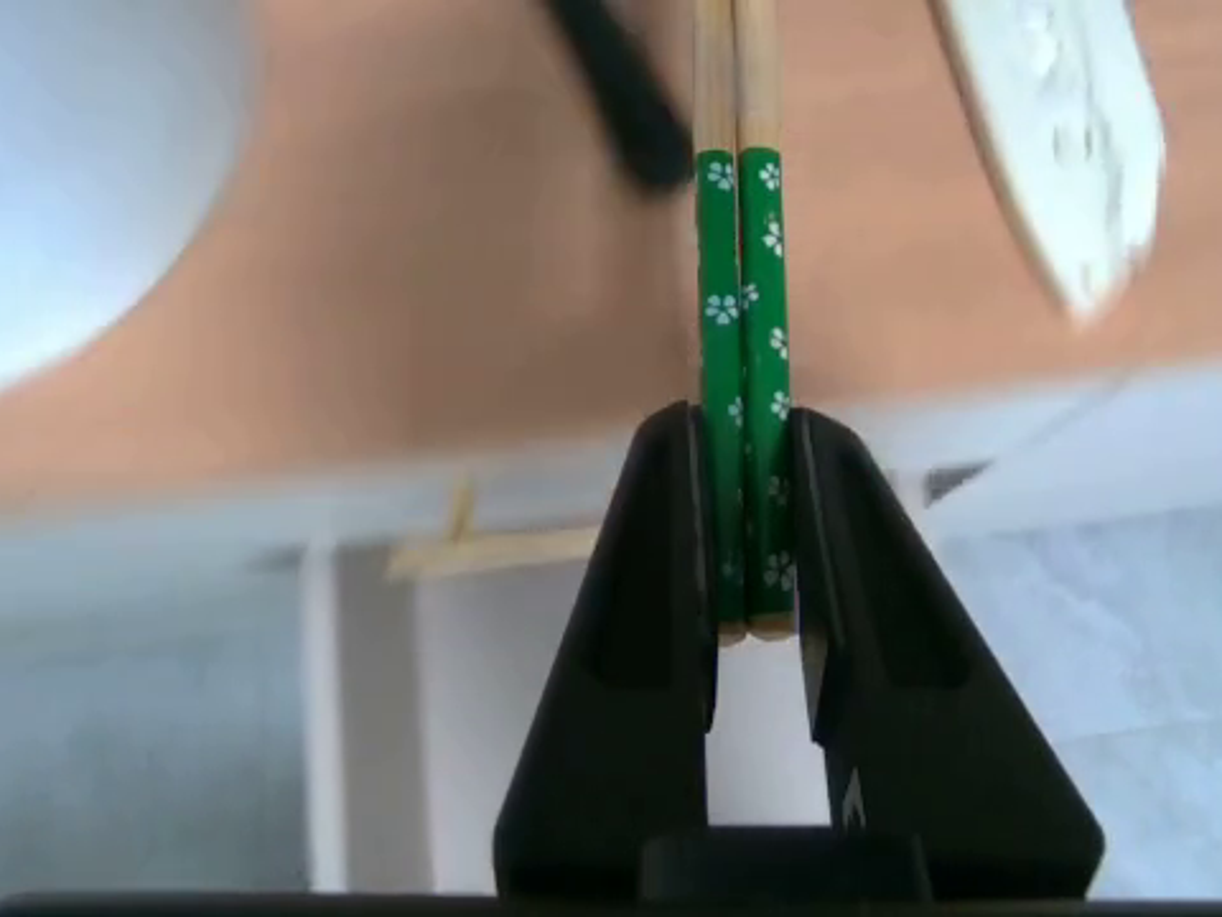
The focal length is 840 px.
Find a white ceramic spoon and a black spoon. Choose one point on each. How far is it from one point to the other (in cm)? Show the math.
White ceramic spoon: at (1050, 128), depth ≈ 20.5 cm
Black spoon: at (612, 103), depth ≈ 20.7 cm
Difference in the image plane ≈ 10.9 cm
Depth difference = 20.7 − 20.5 = 0.2 cm
Total distance = √(difference in the image plane² + depth difference²) = √(10.9² + 0.2²) = 10.9 cm
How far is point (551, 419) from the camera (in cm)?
19.4
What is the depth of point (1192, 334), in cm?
19.5
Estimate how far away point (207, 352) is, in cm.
19.9
